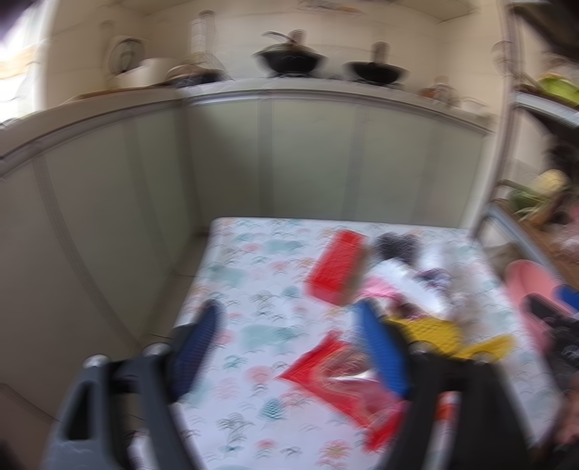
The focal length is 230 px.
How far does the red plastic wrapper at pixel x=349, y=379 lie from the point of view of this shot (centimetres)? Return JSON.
{"value_cm": 15.1}
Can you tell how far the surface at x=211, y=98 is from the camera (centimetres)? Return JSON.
{"value_cm": 81.8}
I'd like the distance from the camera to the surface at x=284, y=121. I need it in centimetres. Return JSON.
{"value_cm": 88.9}
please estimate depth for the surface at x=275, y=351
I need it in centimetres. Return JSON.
{"value_cm": 22.3}
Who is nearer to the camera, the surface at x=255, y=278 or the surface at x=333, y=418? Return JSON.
{"value": "surface at x=333, y=418"}
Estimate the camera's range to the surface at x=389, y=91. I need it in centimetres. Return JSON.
{"value_cm": 77.7}
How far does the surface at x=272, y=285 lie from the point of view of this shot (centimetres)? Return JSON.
{"value_cm": 30.6}
